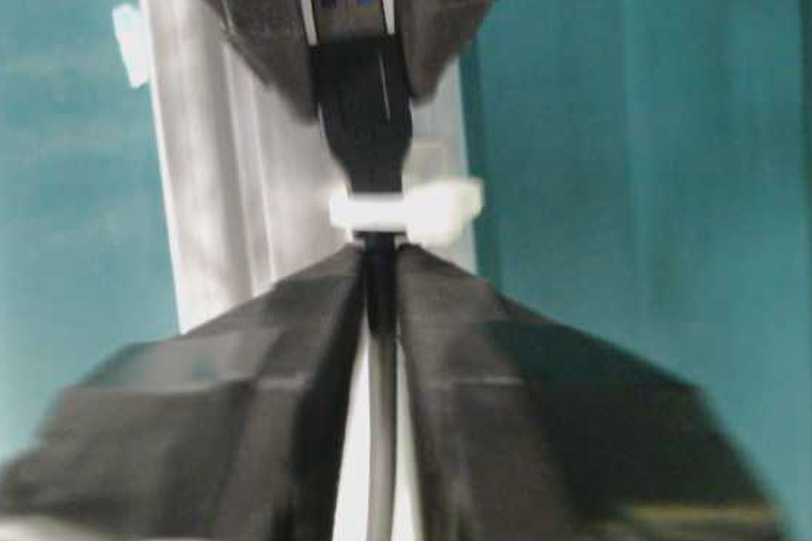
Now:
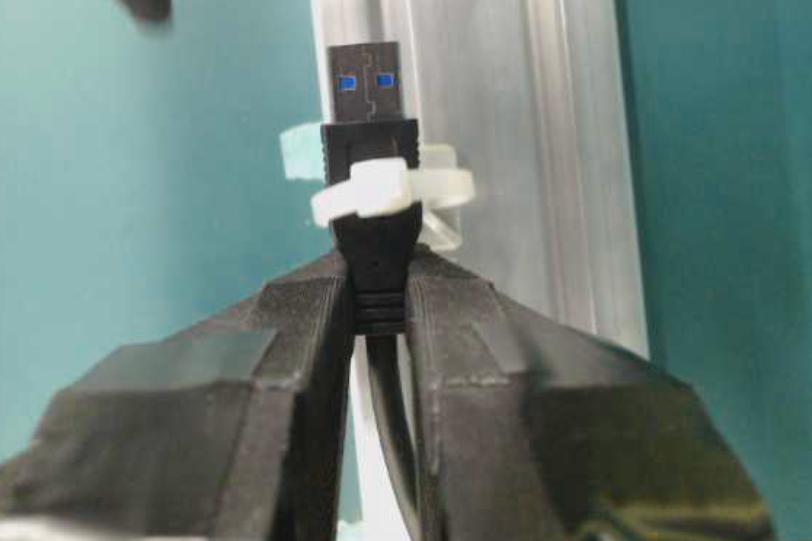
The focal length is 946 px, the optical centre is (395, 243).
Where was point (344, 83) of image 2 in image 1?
moved
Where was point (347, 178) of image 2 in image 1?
moved
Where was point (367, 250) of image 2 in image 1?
moved
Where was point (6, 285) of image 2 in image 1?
out of view
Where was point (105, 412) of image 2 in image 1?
on the gripper
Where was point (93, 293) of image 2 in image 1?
out of view
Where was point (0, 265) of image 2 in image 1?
out of view
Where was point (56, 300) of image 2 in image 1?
out of view
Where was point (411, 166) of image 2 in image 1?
moved
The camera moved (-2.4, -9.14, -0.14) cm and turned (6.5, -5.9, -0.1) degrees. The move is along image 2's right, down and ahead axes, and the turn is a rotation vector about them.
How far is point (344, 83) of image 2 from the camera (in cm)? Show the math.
In image 1: it moved, so can't triangulate
Estimated depth ≈ 13.7 cm
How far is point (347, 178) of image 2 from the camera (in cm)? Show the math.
In image 1: it moved, so can't triangulate
Estimated depth ≈ 13.8 cm
